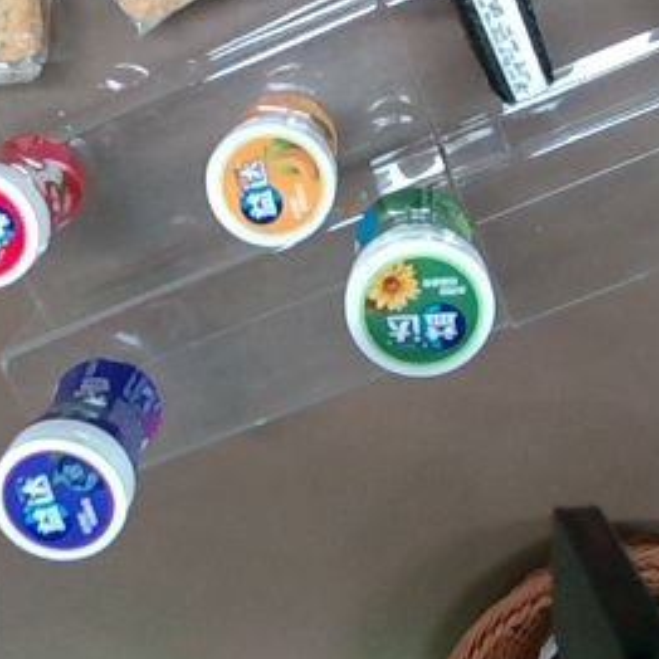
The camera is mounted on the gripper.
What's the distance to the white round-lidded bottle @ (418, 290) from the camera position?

13.9 inches.

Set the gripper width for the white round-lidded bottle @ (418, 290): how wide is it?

2.1 inches.

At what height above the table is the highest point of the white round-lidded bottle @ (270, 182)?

6.5 inches.

